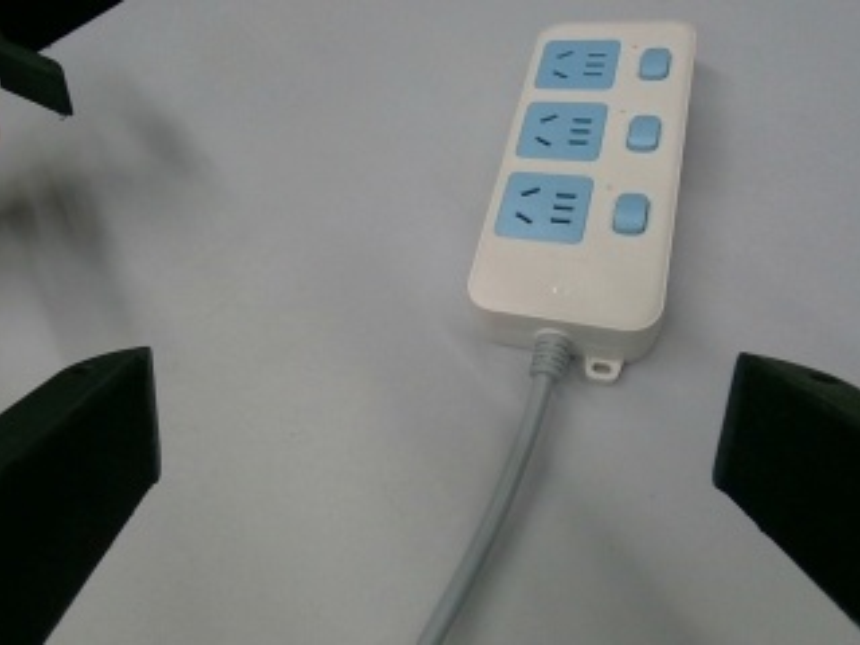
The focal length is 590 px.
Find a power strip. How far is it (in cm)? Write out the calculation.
Pixel: (576, 240)
Edges: (501, 174), (675, 209)
Size in the image = sqrt((675 - 501)^2 + (209 - 174)^2) = 177 px
Physical size ≈ 6.9 cm
Depth = focal length * physical size / size in the image = 590 * 6.9 / 177 = 23.0 cm
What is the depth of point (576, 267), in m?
0.217
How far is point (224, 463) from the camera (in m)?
0.249
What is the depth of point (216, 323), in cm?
28.7
